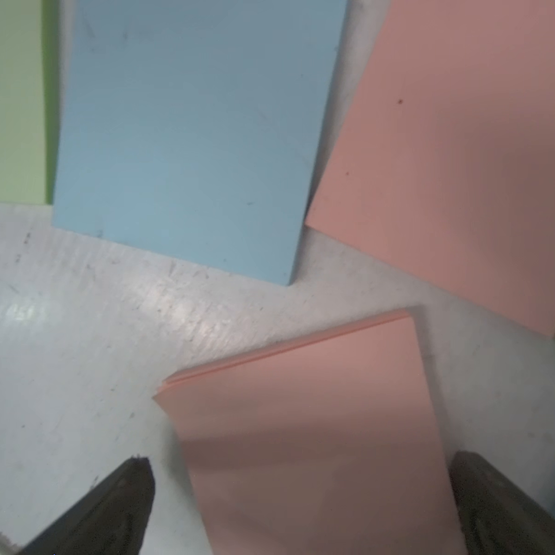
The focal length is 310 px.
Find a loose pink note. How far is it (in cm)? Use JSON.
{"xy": [309, 433], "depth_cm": 9.3}
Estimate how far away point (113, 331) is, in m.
0.104
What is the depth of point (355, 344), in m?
0.089
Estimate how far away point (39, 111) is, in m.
0.097
